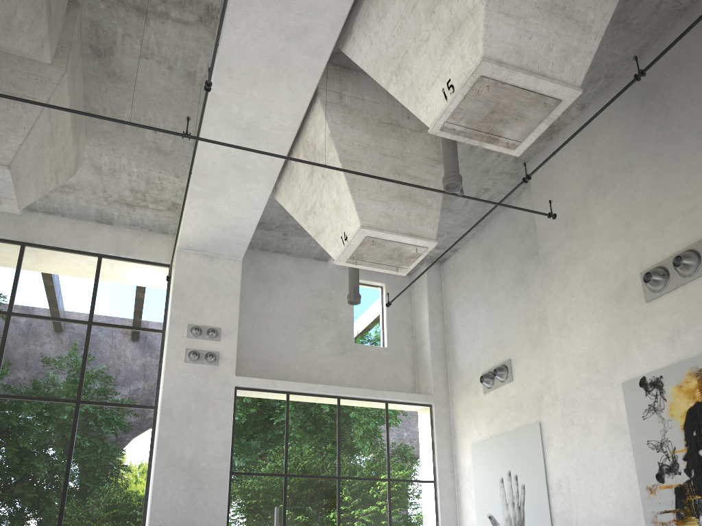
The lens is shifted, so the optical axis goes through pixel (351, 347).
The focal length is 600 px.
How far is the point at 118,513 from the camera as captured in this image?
23.2m

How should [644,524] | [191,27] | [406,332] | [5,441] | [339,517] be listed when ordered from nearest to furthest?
[644,524] < [191,27] < [339,517] < [406,332] < [5,441]

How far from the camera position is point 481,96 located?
6.14 metres

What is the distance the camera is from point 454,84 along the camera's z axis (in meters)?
6.17

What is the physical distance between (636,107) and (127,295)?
58.7 metres

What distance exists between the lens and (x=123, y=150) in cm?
1094

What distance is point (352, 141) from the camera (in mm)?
8733

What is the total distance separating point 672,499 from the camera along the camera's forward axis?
7.57 metres

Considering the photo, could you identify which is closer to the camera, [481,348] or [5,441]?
[481,348]

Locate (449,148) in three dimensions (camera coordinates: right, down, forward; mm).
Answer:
(1172, -2365, 7171)

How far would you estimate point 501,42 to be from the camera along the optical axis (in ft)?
18.8

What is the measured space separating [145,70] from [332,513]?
22726mm

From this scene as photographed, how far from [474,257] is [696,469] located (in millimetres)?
7481

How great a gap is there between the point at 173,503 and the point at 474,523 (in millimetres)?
6047

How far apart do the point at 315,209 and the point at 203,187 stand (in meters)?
2.48

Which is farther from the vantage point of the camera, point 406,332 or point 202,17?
point 406,332

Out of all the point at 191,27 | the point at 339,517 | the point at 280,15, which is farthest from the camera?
the point at 339,517

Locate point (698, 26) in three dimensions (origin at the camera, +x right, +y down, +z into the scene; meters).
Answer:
(4.64, -4.29, 8.05)

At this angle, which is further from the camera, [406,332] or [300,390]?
[406,332]

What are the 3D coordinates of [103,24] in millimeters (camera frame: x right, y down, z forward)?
(-3458, -4503, 8403)

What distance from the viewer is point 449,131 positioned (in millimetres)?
6618

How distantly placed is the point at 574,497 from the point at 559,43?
252 inches

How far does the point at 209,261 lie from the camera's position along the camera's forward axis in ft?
42.6
